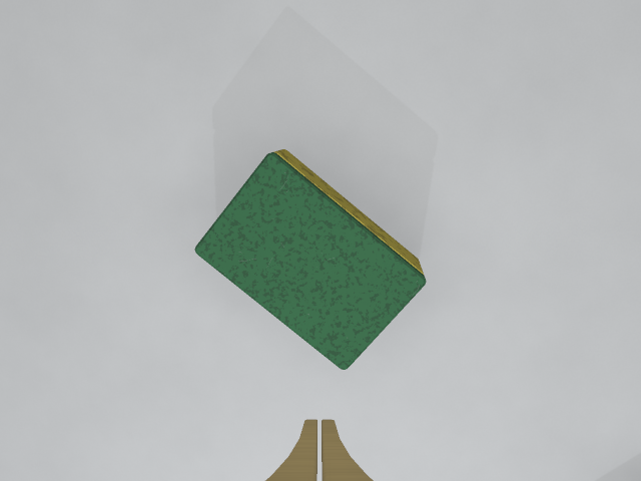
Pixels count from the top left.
Question: How far away from the viewer does the spot at pixel (558,150) sit in centimeters?
Answer: 25 cm

Question: Give me the difference in range between the spot at pixel (473,459) and the sponge at (311,259), the first being farther. Answer in centimeters.
Answer: 5 cm

Question: What's the range from the camera to the spot at pixel (270,101) in centimeters?
Answer: 26 cm

Question: Tell me the distance from the viewpoint to the spot at pixel (168,230). Answer in centimeters.
Answer: 28 cm

Question: What depth does the camera see the spot at pixel (127,22) at in centimeters?
Answer: 26 cm

Question: the depth at the spot at pixel (351,106) in centimeters?
Answer: 26 cm

Question: Work out how far the spot at pixel (40,128) is from the camera's viewpoint. Answer in centimeters.
Answer: 27 cm

